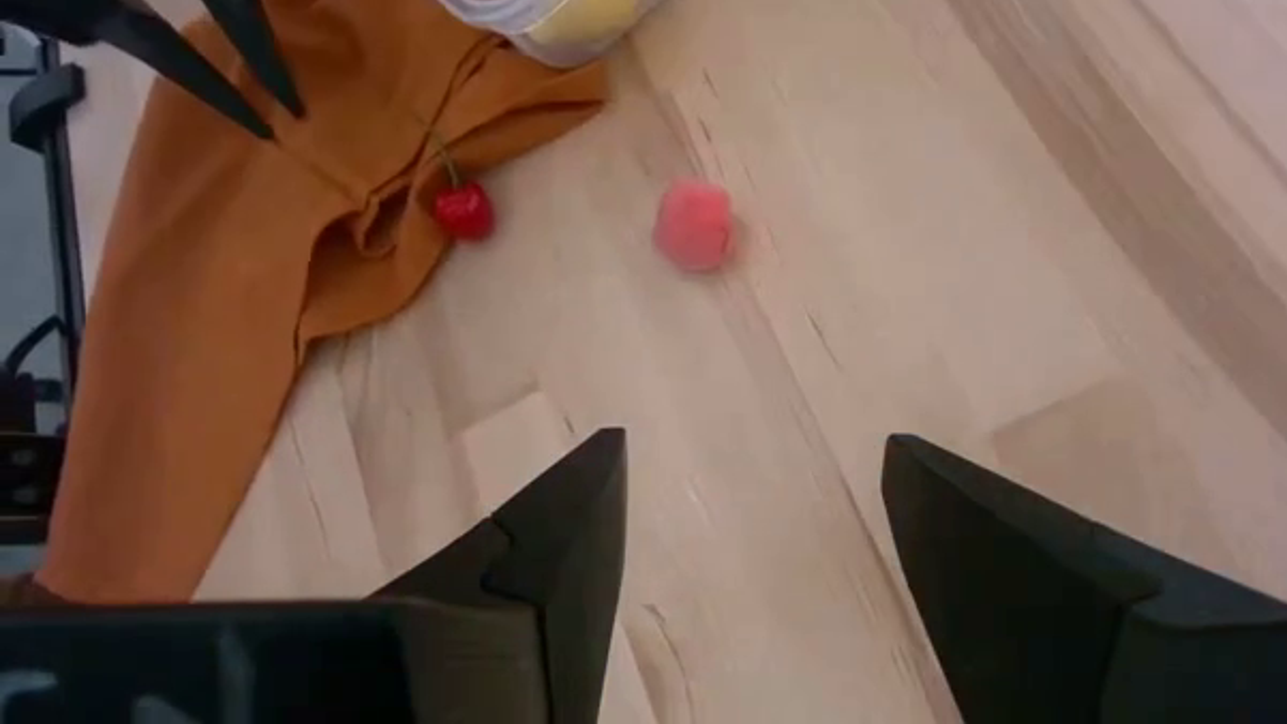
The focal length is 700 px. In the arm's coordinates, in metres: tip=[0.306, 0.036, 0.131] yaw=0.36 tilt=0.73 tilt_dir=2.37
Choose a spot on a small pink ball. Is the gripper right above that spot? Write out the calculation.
Small pink ball: at (697, 225)
Where the gripper would land: (855, 510)
Error right in the image ≈ -0.045 m
Error up in the image ≈ 0.097 m
Image right, in the arm's axes = (cos(yaw), sin(yaw)) = (cos(0.36), sin(0.36)) = (0.936, 0.352)
Image up, in the arm's axes = (-sin(yaw), cos(yaw)) = (-0.352, 0.936)
Move = error right × image right + error up × image up = -0.045 × (0.936, 0.352) + 0.097 × (-0.352, 0.936) = (-0.076, 0.075) m
New position = tip + move = (0.306, 0.036) + (-0.076, 0.075) = (0.230, 0.111) m
Distance to move = √((-0.076)² + 0.075²) = 0.107 m
Lined up (within 0.02 m)? 0.107 ≥ 0.02, so no
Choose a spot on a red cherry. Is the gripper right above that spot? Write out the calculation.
Red cherry: at (463, 213)
Where the gripper would land: (855, 510)
Error right in the image ≈ -0.145 m
Error up in the image ≈ 0.119 m
Image right, in the arm's axes = (cos(yaw), sin(yaw)) = (cos(0.36), sin(0.36)) = (0.936, 0.352)
Image up, in the arm's axes = (-sin(yaw), cos(yaw)) = (-0.352, 0.936)
Move = error right × image right + error up × image up = -0.145 × (0.936, 0.352) + 0.119 × (-0.352, 0.936) = (-0.178, 0.060) m
New position = tip + move = (0.306, 0.036) + (-0.178, 0.060) = (0.128, 0.096) m
Distance to move = √((-0.178)² + 0.060²) = 0.188 m
Lined up (within 0.02 m)? 0.188 ≥ 0.02, so no
